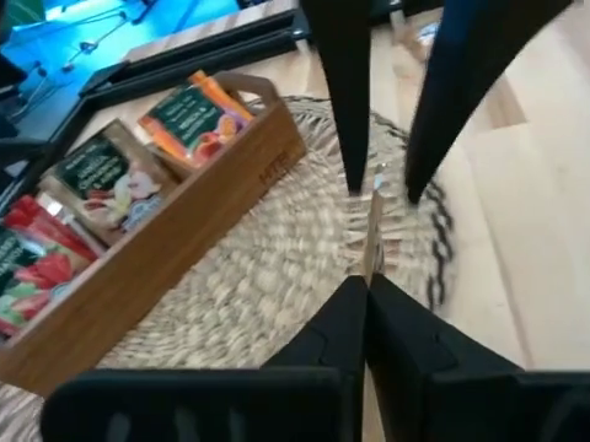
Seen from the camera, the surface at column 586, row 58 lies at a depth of 282 millimeters.
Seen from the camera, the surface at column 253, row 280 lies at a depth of 259 millimeters.
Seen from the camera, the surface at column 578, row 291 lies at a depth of 182 millimeters.
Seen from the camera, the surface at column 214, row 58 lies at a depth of 492 millimeters.
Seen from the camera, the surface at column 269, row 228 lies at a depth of 284 millimeters.
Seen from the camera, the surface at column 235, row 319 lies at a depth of 244 millimeters.
